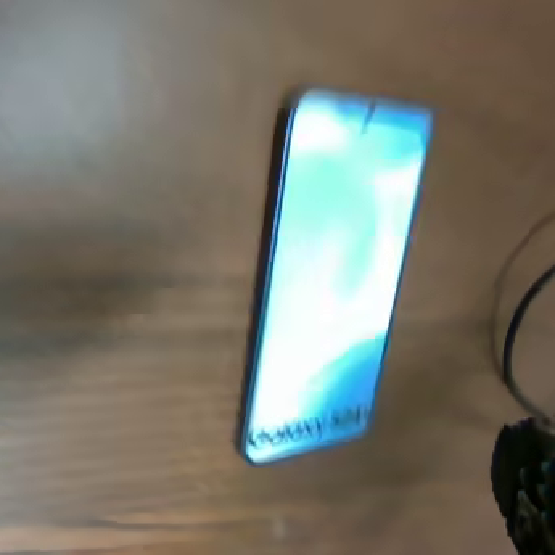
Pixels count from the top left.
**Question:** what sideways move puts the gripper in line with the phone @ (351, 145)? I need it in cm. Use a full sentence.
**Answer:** Lining my fingers up with the phone takes a sideways move of 5 centimeters to the right.

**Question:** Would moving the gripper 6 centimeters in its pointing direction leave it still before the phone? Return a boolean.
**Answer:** true

